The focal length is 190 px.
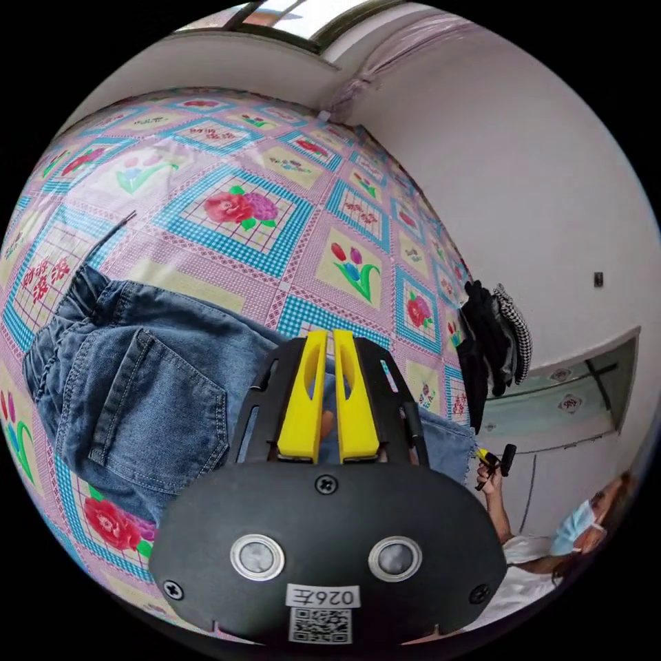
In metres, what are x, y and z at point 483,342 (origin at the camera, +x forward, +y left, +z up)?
(0.681, -0.641, -0.025)

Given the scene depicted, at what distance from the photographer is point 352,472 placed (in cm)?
4.9

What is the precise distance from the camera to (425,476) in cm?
4.6

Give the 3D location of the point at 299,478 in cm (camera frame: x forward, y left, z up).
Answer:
(4.7, 1.0, -4.1)

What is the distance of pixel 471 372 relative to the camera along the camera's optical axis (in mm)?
602

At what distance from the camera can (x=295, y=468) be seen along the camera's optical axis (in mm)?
50

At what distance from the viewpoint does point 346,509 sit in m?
0.040

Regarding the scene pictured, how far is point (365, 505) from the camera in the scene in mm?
41

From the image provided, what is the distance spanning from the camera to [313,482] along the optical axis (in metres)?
0.047

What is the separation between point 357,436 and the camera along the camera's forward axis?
67mm

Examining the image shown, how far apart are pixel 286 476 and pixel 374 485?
1.01 inches

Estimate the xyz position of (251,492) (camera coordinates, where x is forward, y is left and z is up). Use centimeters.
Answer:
(4.3, 2.3, -4.5)

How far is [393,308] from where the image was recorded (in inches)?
16.93
